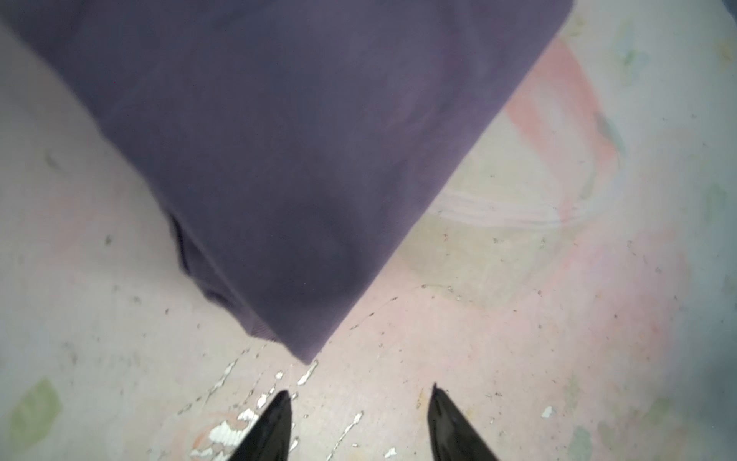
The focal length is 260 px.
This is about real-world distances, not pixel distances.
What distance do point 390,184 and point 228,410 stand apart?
148mm

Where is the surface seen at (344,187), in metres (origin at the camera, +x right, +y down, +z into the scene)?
(-0.010, -0.027, 0.142)

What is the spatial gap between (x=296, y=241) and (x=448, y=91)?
0.12m

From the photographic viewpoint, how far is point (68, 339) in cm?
11.7

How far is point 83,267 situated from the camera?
0.380 feet

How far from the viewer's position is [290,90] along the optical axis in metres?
0.13

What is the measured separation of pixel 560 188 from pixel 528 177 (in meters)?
0.04

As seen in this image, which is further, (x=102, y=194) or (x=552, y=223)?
(x=552, y=223)

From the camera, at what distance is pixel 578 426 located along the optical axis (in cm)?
23.8

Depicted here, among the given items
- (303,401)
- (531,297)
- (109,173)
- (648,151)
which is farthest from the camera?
(648,151)

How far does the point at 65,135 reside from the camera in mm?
110

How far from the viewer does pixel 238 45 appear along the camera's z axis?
0.12 m

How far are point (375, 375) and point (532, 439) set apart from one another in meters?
0.17

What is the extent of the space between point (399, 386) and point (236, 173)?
0.16 metres

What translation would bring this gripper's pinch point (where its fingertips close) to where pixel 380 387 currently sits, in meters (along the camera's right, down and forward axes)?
(0.011, 0.039, 0.073)

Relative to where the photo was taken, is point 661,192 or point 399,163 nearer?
point 399,163

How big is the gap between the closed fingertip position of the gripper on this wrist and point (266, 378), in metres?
0.08

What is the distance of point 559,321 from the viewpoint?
217 mm

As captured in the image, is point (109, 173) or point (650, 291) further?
point (650, 291)

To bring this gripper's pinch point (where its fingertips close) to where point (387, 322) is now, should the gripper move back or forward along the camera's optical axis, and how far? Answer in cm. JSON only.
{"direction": "forward", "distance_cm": 7.0}

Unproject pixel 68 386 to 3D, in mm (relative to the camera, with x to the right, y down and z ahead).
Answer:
(-135, 63, 118)

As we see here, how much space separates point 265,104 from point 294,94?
15mm

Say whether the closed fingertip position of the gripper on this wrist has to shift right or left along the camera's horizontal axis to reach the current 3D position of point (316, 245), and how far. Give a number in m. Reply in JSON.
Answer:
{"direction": "left", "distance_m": 0.026}

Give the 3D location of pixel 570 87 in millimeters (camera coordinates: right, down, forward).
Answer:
(160, -110, 198)

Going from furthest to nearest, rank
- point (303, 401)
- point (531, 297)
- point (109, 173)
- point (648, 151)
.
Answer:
point (648, 151), point (531, 297), point (303, 401), point (109, 173)

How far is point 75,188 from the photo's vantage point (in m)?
0.11

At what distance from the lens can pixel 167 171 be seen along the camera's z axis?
121 millimetres
